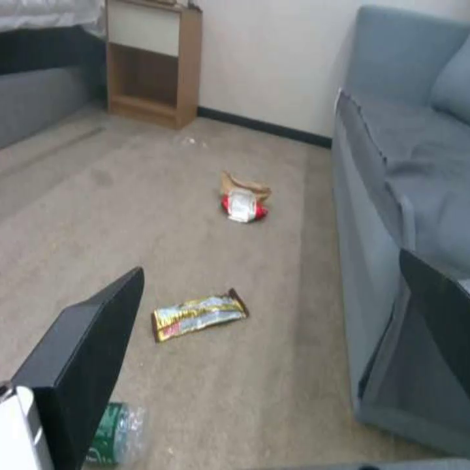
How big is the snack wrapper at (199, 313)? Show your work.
Physical span ≈ 20.5 cm
Opposite edges: (152, 327), (242, 301)
Span in pixels = √((242 - 152)² + (327 - 301)²) = 94 px
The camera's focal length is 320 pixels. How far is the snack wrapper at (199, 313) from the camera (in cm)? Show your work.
Distance from the camera = focal length × physical span / span in pixels = 320 × 20.5 / 94 = 69.8 cm
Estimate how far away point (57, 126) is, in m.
1.440
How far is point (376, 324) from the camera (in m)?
0.461
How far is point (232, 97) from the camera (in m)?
1.907
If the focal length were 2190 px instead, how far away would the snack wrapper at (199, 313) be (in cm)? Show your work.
Distance from the camera = focal length × physical span / span in pixels = 2190 × 20.5 / 94 = 477.6 cm
